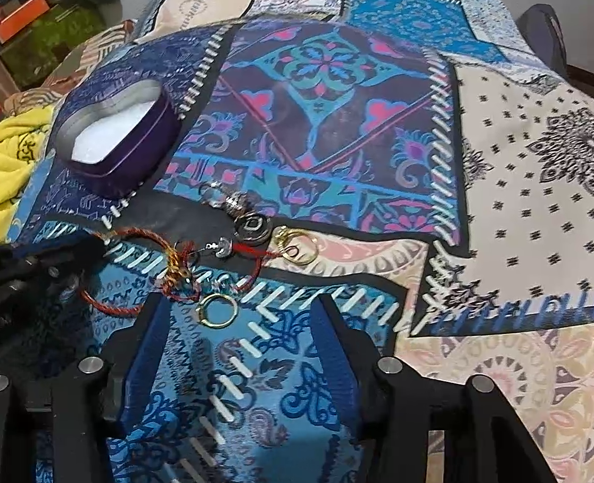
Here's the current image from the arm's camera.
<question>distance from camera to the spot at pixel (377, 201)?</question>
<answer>19.3 cm.</answer>
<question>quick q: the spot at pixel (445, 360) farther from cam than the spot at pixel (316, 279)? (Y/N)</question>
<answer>N.</answer>
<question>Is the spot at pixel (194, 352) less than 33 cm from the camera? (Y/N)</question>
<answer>Y.</answer>
